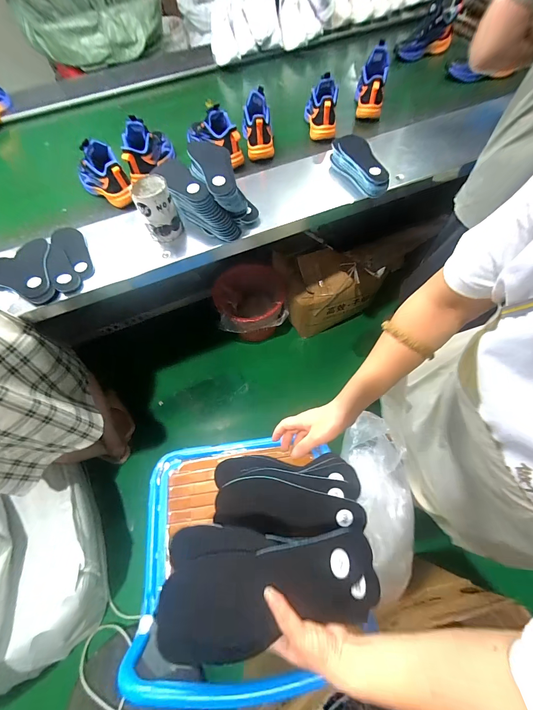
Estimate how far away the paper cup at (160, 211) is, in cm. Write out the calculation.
Edges: (142, 177), (175, 255)
Physical span: about 20.7 cm
Apparent span = sqrt((175 - 142)^2 + (255 - 177)^2) = 85 px
Focal length: about 290 px
Depth = focal length * physical span / apparent span = 290 * 20.7 / 85 = 70.6 cm
